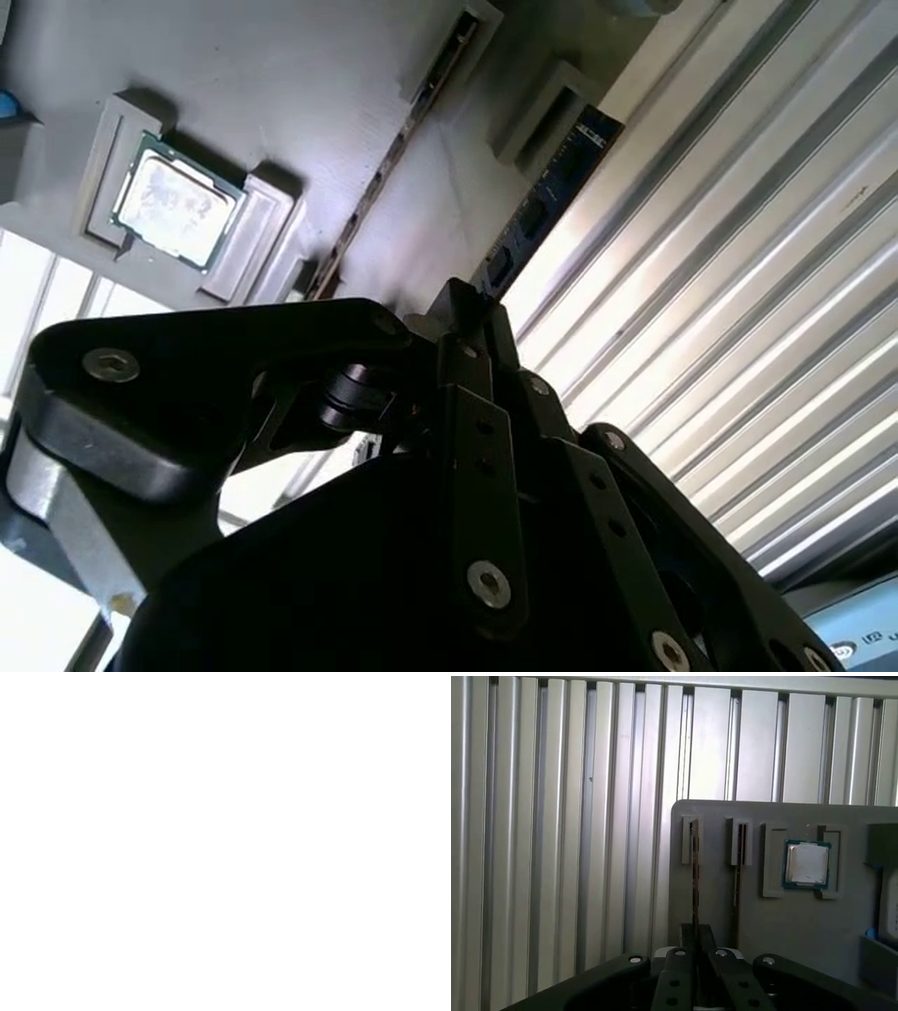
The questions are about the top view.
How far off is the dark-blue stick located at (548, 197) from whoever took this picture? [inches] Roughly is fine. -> ~5 in.
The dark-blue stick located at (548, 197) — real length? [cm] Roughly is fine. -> ~5 cm.
